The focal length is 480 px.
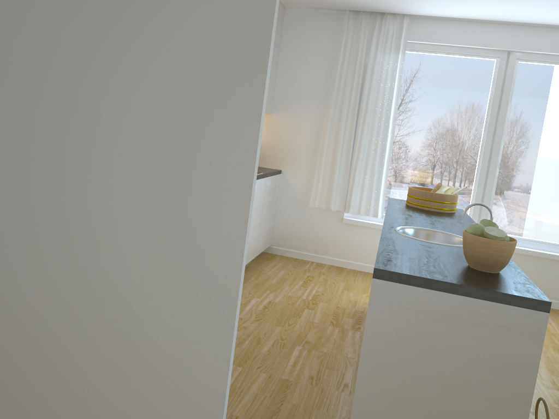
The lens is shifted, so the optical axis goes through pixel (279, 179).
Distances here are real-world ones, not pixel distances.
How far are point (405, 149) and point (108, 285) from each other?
176 inches

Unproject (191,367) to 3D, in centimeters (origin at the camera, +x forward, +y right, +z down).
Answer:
(99, -18, 39)

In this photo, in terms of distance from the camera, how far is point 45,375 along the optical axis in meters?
1.08

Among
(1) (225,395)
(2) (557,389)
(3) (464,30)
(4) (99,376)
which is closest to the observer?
(1) (225,395)

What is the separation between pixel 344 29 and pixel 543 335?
396 cm

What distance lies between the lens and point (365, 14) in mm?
4981

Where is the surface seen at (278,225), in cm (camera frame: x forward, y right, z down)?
(542, -2, 52)

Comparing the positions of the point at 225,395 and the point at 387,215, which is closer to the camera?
the point at 225,395

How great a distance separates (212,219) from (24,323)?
1.70 feet

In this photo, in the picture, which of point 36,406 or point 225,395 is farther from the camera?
point 36,406

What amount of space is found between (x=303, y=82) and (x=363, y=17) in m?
0.90

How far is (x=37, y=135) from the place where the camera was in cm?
104

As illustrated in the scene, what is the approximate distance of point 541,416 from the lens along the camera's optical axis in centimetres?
272

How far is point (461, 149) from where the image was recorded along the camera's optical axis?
499cm

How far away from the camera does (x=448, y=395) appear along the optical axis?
1747mm

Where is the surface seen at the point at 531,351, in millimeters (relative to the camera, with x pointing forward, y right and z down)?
(1667, 871, 594)

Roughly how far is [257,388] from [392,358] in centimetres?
110

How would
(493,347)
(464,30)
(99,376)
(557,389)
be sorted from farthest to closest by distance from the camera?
(464,30) > (557,389) > (493,347) > (99,376)

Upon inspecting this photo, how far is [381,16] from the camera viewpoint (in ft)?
16.3

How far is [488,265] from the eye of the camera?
191 centimetres

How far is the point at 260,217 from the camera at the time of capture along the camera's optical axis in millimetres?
4809

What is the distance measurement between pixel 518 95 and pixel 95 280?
4817 millimetres
